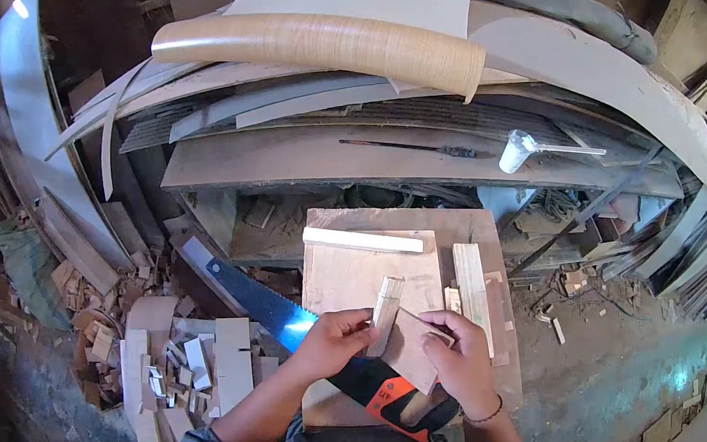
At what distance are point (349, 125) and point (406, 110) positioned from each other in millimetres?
143

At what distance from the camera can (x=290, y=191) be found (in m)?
1.105

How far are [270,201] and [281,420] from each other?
0.887m

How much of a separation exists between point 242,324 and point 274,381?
0.536m

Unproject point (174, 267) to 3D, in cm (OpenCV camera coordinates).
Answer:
(-97.3, 24.6, 136.6)

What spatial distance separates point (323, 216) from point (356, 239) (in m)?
0.095

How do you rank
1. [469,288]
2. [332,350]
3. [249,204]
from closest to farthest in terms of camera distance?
[332,350] < [469,288] < [249,204]

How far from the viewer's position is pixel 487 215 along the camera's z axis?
60.2 cm

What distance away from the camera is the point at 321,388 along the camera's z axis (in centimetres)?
41.7

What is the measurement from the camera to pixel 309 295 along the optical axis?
1.619 feet

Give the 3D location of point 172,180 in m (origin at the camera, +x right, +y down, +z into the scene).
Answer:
(-0.417, -0.095, 0.580)

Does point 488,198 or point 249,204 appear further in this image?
point 249,204

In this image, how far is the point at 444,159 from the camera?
0.641 metres

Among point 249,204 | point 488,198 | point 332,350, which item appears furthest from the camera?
point 249,204

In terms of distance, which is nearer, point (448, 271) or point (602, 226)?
point (448, 271)

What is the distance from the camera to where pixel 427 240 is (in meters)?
0.547

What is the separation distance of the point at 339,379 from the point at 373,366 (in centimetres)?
6.9

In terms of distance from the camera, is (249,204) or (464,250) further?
(249,204)

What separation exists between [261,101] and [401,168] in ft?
1.087

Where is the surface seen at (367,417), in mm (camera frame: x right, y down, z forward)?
(15, 299, 376)

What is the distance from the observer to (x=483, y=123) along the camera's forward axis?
26.20 inches

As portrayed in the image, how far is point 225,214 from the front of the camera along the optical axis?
98.2 cm

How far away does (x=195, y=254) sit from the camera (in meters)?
1.353
